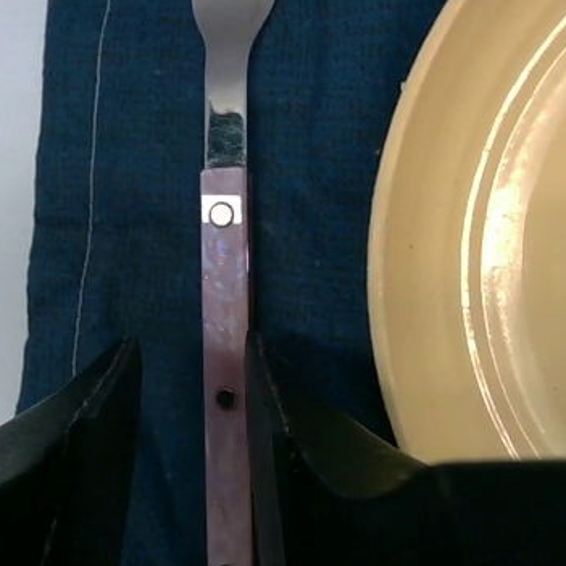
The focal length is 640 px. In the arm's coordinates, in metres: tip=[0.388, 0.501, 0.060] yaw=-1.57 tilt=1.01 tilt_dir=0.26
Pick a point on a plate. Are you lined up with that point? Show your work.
Plate: at (550, 226)
Going straight down, the gripper lands at: (214, 350)
Error right in the image ≈ 0.078 m
Error up in the image ≈ 0.027 m
Image right, in the arm's axes = (cos(yaw), sin(yaw)) = (cos(-1.57), sin(-1.57)) = (0.001, -1.000)
Image up, in the arm's axes = (-sin(yaw), cos(yaw)) = (1.000, 0.001)
Move = error right × image right + error up × image up = 0.078 × (0.001, -1.000) + 0.027 × (1.000, 0.001) = (0.027, -0.078) m
Target = tip + move = (0.388, 0.501) + (0.027, -0.078) = (0.415, 0.423) m
Length of the move = √(0.027² + (-0.078)²) = 0.083 m
Lined up (within 0.02 m)? 0.083 ≥ 0.02, so no
